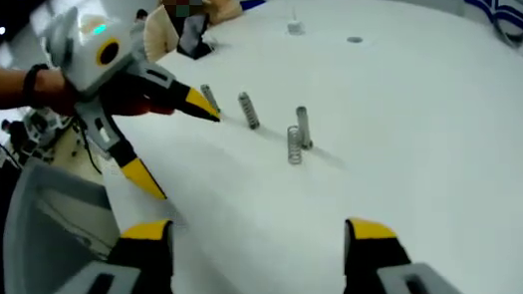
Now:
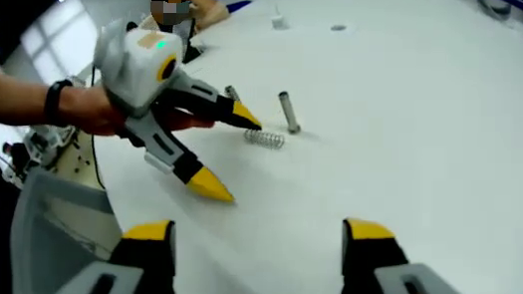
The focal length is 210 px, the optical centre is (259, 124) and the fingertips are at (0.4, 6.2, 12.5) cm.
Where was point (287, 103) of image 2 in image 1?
[304, 118]
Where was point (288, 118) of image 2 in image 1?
[302, 133]
